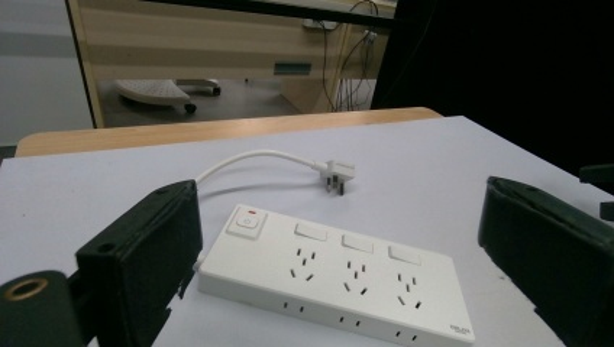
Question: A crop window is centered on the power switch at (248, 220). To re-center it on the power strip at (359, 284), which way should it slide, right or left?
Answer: Right

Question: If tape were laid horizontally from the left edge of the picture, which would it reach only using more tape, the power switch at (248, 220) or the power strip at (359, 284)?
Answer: The power strip

